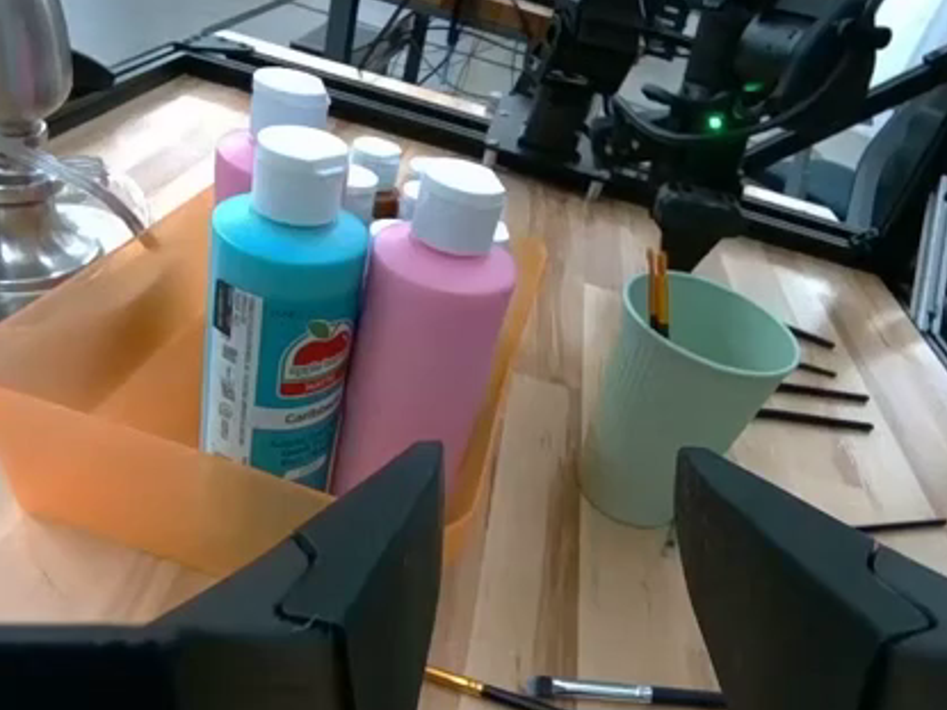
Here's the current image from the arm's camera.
- the orange tray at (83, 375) left/right of gripper: left
- the taller pink bottle at (441, 275) approach depth from the gripper tips: 13 centimeters
- the orange tray distance from lens: 32 centimeters
- end effector tip to the small blue bottle at (290, 243) distance: 14 centimeters
- in-plane offset from the gripper's centerline to the taller pink bottle at (441, 275): left by 3 centimeters; up by 0 centimeters
